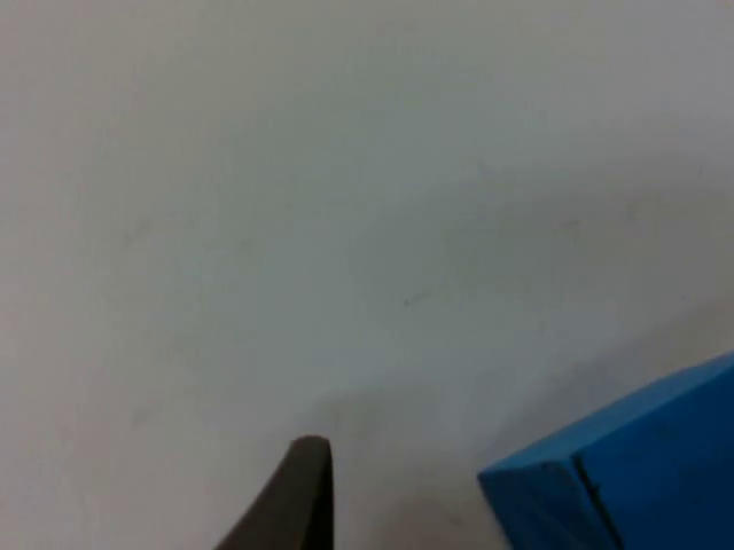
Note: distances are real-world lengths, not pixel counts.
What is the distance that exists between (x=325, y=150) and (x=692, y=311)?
8.8 cm

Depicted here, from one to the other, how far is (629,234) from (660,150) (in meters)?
0.024

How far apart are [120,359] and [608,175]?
4.47 inches

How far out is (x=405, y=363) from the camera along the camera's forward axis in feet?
0.466

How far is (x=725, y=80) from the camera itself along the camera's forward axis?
175 millimetres

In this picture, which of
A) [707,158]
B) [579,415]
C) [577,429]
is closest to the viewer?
[577,429]

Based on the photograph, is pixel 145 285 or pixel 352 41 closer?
pixel 145 285

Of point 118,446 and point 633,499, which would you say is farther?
point 118,446

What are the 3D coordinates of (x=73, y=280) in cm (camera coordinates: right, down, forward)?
(-5.6, -0.3, 13.6)

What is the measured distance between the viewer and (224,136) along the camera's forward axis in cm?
15.0

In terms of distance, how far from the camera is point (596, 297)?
153mm

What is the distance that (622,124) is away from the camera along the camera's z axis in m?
0.167

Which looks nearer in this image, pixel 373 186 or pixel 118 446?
pixel 118 446

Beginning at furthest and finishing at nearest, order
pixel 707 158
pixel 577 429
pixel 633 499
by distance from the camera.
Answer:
pixel 707 158 → pixel 577 429 → pixel 633 499

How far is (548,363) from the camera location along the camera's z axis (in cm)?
14.7

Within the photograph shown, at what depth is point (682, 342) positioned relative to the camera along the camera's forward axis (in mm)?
153

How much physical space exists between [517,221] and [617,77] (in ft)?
0.158

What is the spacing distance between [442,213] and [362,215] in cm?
1.8

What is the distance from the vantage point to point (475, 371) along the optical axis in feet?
0.471

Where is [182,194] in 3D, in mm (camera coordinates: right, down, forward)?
(-38, -21, 145)

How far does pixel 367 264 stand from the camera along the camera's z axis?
147 mm

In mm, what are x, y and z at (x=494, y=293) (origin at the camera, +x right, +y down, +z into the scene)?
(28, 0, 149)

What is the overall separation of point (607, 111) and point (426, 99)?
0.044 m
